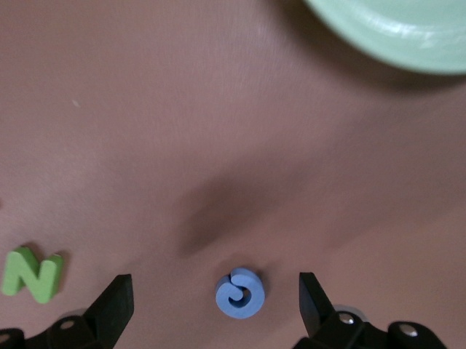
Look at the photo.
Measured only along the gripper's pointing direction, how far away from the fingertips is the small green letter at pixel (23, 269)? No need to be exact.
1 cm

how should u move the fingers to reach the pale green plate at pixel (418, 35) (side, height, depth)
No need to be exact.
right 11 cm, up 14 cm, forward 0 cm

How big is the sideways gap from the hand to the small green letter at pixel (23, 269), and which way? No need to be exact.
left 12 cm

